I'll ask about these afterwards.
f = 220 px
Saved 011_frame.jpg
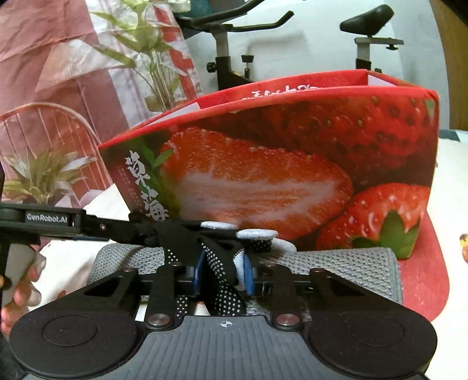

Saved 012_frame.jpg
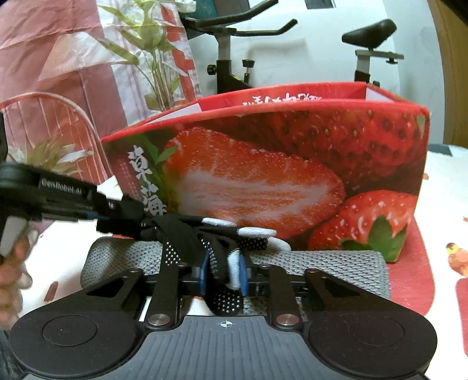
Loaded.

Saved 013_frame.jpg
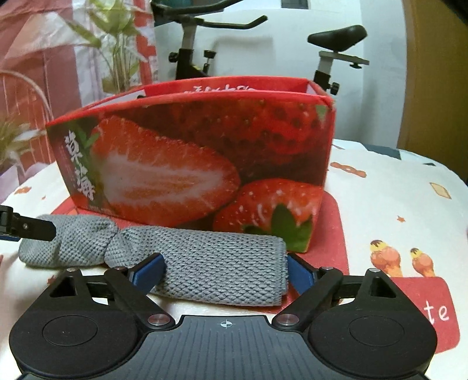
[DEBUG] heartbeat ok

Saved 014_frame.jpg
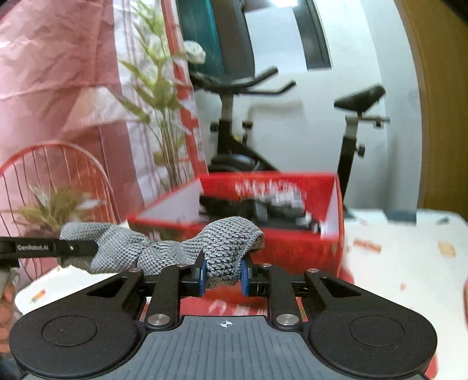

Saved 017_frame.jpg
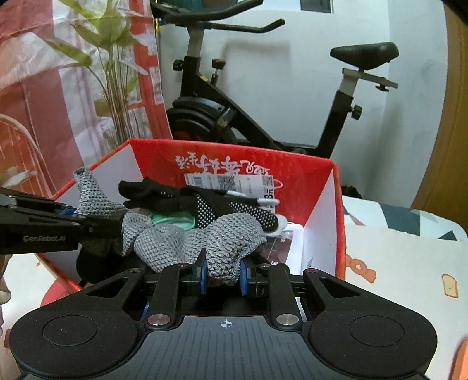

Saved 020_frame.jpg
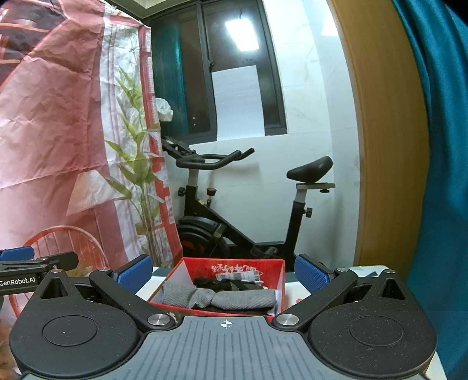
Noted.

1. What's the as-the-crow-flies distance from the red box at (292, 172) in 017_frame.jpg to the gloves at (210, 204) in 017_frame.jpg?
4.0 inches
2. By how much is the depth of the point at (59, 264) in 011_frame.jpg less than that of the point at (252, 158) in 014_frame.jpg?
28.4 inches
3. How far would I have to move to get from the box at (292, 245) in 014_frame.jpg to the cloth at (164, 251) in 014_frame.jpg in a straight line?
4.8 inches
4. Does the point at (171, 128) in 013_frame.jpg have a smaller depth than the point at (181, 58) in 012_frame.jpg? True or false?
true
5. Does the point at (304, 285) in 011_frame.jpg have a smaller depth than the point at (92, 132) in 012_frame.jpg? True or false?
true
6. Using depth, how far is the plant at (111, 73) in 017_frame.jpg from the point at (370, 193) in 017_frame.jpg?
45.7 inches
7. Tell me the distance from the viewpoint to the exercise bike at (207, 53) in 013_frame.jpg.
29.1 inches
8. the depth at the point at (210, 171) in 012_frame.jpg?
6.6 inches
